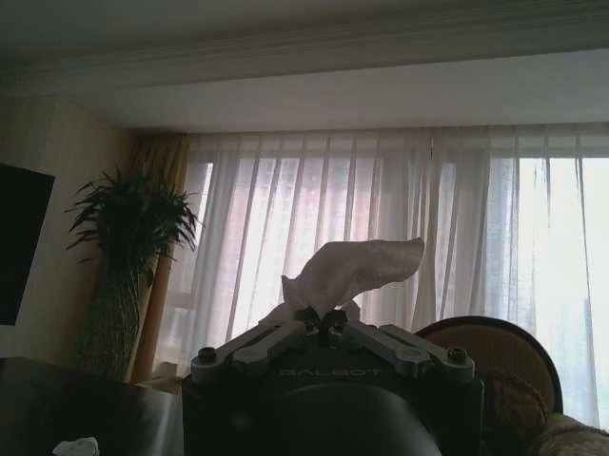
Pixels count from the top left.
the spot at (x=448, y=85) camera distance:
6.3 ft
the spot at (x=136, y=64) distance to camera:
7.7 ft
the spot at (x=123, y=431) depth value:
1.8 ft
